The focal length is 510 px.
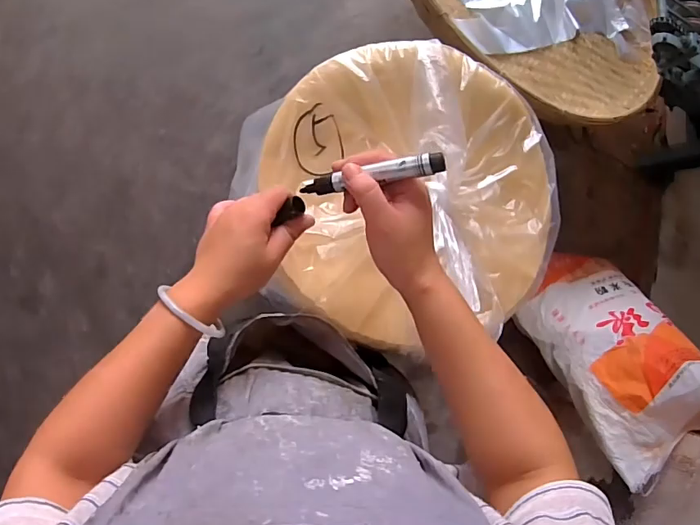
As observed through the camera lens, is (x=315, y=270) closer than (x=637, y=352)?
Yes

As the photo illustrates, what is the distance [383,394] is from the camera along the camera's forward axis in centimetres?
48.6

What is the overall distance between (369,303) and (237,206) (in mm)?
205

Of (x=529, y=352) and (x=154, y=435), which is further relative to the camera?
(x=529, y=352)

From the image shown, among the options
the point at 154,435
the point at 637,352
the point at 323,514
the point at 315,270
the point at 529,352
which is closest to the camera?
the point at 323,514

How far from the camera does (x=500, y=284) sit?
593mm

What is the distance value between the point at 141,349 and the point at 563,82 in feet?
3.658

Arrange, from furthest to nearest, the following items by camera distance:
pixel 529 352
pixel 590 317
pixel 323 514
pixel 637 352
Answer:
pixel 529 352, pixel 590 317, pixel 637 352, pixel 323 514

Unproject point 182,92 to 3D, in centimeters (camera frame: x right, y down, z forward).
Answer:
(-44.0, -47.1, 126.2)

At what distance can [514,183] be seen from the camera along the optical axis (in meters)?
0.614

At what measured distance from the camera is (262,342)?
615 mm

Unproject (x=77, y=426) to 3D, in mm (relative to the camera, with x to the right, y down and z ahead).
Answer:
(-201, 119, 320)

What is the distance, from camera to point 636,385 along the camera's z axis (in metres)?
0.959

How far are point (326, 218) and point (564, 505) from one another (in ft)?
1.269

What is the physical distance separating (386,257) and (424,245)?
0.104ft

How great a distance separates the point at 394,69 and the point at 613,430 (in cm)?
89.7

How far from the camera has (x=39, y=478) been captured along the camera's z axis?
289 mm

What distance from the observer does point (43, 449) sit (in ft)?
1.003

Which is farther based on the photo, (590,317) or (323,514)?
(590,317)

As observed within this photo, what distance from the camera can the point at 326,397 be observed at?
0.452 metres

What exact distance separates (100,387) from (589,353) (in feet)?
3.482

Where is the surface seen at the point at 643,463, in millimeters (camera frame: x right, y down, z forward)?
(657, 412, 905)

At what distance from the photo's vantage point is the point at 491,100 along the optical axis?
1.931 feet
